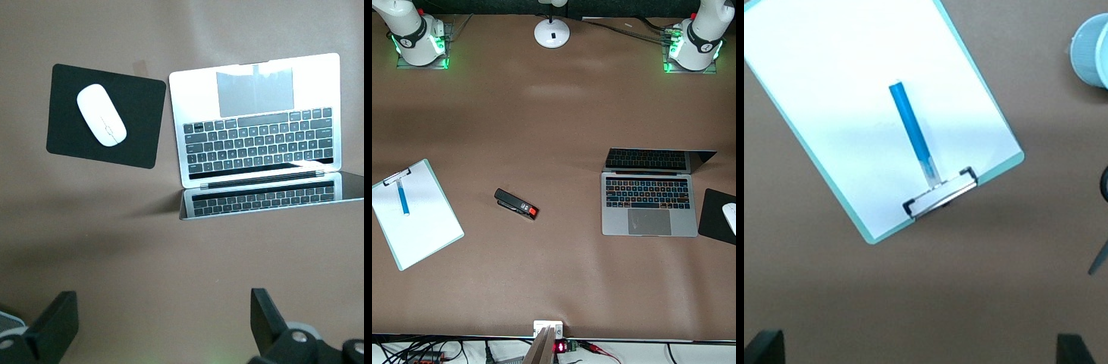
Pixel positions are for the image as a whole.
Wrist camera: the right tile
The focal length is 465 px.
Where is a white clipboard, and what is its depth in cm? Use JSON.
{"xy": [846, 45], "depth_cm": 51.8}
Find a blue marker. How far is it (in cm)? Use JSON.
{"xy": [913, 133], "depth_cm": 53.3}
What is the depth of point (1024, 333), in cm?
61.4
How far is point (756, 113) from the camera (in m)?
0.535
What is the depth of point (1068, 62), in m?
0.530
